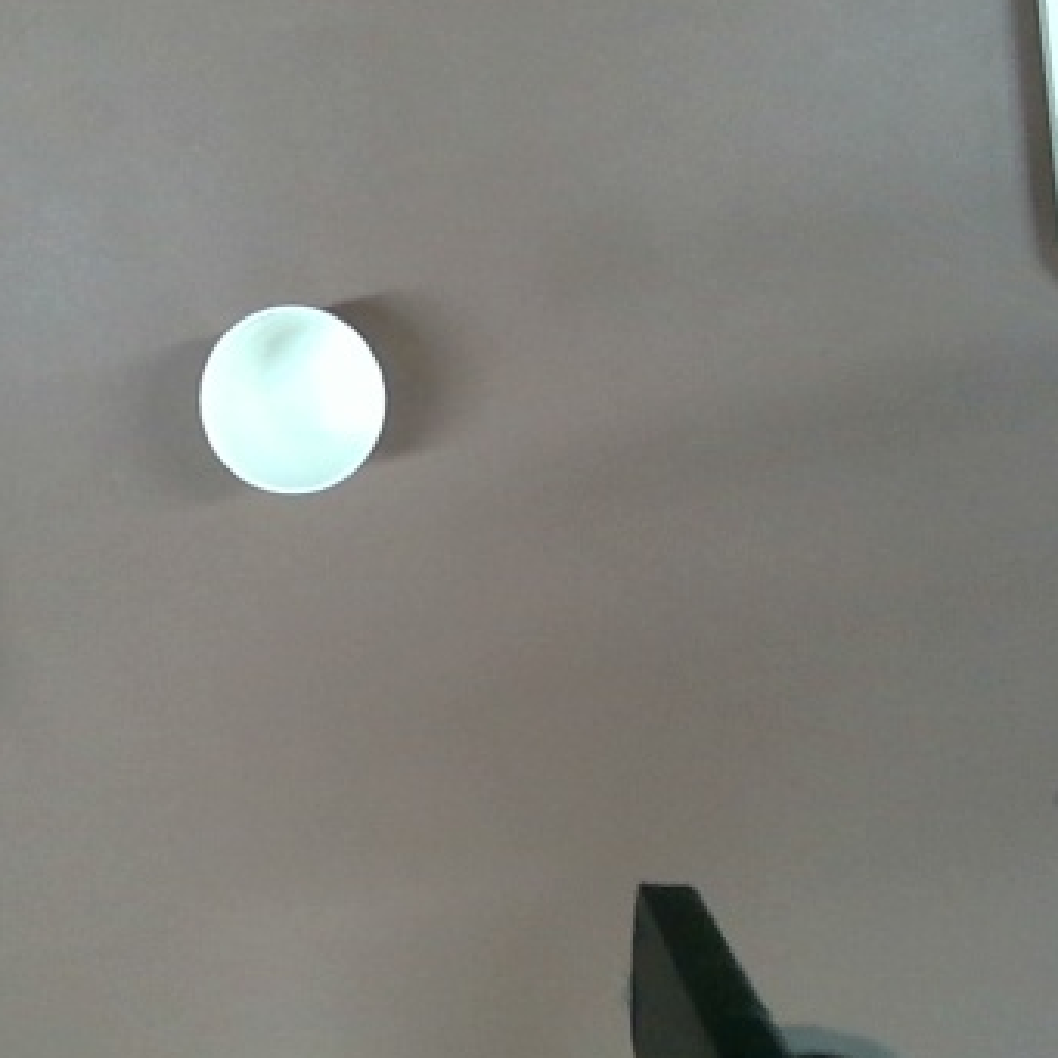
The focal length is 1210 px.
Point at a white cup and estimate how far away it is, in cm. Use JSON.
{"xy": [293, 389], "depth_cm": 54.0}
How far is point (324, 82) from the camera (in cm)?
54.7
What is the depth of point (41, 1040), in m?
0.66
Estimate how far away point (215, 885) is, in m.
0.63
